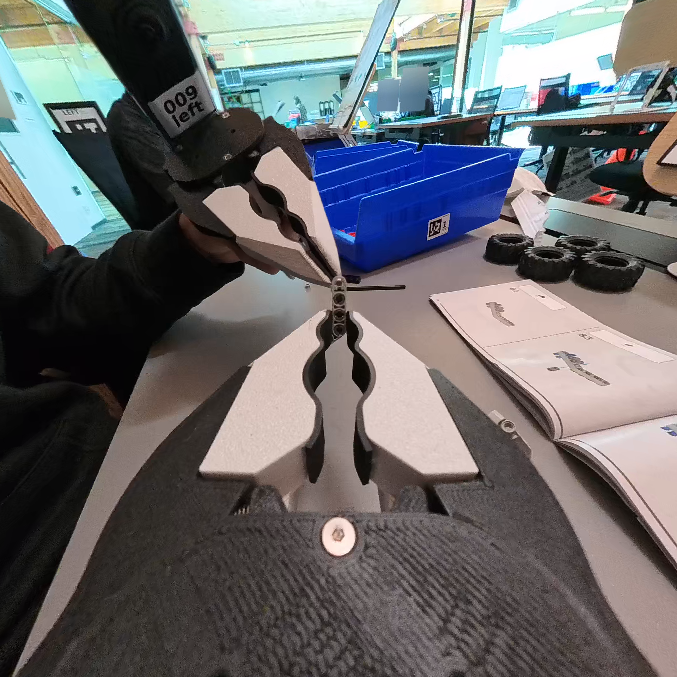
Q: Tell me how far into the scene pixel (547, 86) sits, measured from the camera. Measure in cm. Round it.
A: About 337 cm from the camera.
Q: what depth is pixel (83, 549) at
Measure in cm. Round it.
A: Maybe 16 cm.
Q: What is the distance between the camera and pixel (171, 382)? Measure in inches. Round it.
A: That's 10 in.
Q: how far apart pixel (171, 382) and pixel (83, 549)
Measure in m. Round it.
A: I get 0.13 m.
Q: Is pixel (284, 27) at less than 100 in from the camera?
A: no
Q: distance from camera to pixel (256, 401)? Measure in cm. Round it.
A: Approximately 8 cm.
